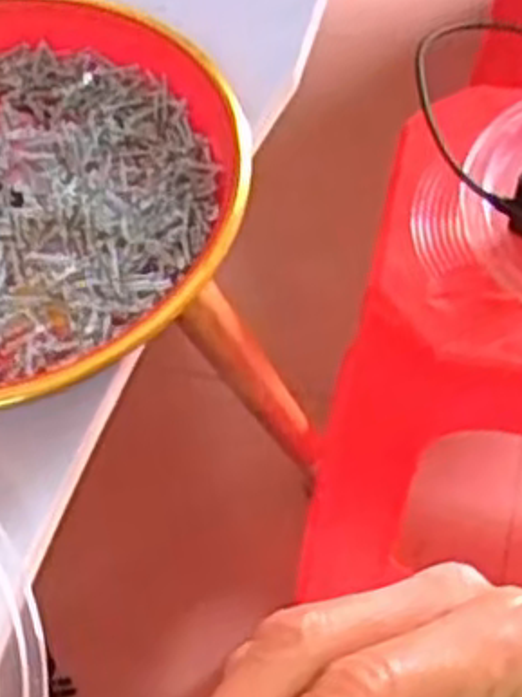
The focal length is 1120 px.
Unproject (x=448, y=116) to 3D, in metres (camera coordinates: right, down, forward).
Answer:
(0.141, -0.174, 0.862)

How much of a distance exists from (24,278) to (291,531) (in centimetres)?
82.1

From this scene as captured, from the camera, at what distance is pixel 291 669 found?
224 millimetres

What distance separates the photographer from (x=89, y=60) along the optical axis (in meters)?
0.503

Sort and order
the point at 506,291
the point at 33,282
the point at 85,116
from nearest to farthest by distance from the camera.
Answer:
the point at 33,282, the point at 85,116, the point at 506,291

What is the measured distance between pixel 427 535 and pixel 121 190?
2.356ft

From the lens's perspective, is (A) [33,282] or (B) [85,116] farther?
(B) [85,116]

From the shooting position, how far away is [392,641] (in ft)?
0.760

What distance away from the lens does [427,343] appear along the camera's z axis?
2.350 ft

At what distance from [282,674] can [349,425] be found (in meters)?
0.555

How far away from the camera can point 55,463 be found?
15.80 inches

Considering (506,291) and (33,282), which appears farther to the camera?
(506,291)

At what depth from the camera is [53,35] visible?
1.672 feet

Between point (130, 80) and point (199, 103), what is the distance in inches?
1.42

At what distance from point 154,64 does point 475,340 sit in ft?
1.012

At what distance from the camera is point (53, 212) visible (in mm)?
459

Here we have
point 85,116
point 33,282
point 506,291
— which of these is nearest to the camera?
point 33,282

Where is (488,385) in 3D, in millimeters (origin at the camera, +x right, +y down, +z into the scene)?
(144, 24, 721)

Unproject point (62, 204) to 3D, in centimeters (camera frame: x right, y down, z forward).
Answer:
(-8.2, -5.9, 46.0)

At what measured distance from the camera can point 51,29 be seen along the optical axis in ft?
1.677

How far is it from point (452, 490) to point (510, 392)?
432 mm

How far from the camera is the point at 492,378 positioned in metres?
0.718
